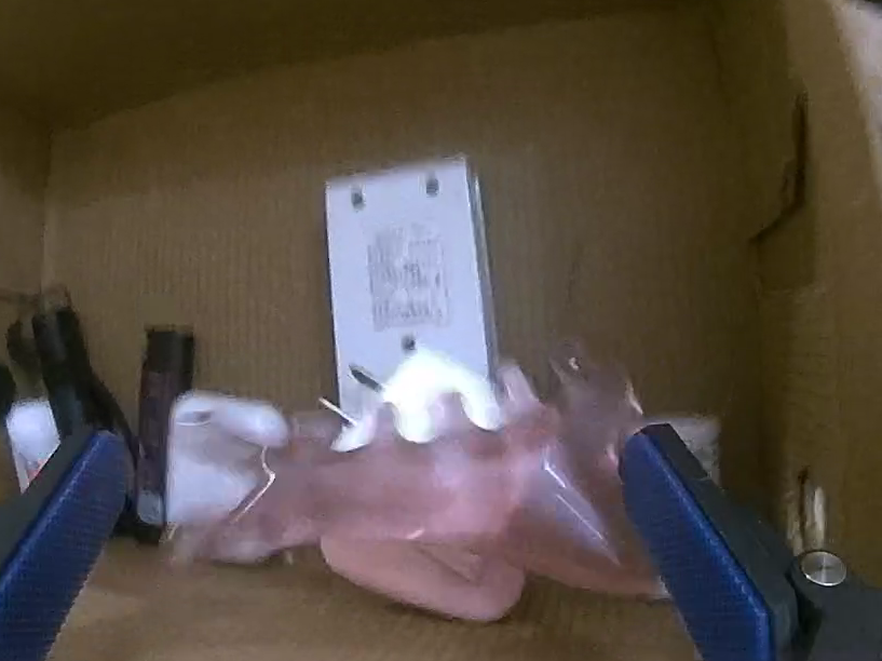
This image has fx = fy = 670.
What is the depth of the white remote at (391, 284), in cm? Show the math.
Actual size ~ 4.5 cm
Endpoints: (329, 291), (484, 276)
Apparent size = sqrt((484 - 329)**2 + (291 - 276)**2) = 156 px
Depth = focal length * actual size / apparent size = 670 * 4.5 / 156 = 19.3 cm
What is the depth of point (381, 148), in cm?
21.9
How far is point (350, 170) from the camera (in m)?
0.22
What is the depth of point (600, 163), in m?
0.19
